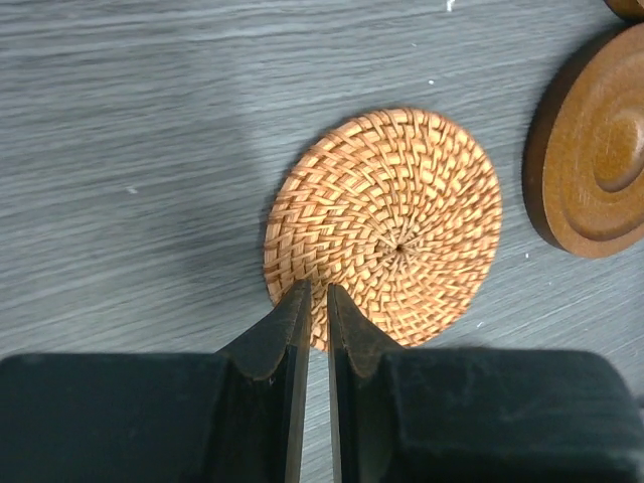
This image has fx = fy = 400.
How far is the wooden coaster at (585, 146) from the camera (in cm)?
18.7
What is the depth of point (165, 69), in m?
0.119
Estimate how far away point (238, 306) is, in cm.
15.2
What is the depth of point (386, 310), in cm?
17.0
